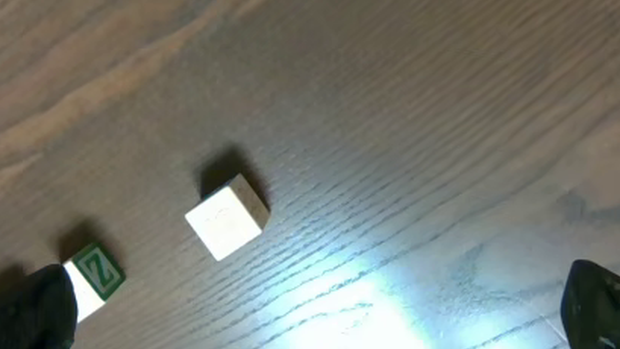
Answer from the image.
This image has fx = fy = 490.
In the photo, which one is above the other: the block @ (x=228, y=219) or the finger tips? In the photo, the block @ (x=228, y=219) is above the finger tips.
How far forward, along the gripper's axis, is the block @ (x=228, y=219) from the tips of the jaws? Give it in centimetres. 13.9 centimetres or so.
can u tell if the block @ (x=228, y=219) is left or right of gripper Looks like left.
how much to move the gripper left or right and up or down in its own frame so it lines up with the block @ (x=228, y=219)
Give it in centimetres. You'd move 4.3 centimetres left and 7.8 centimetres down.
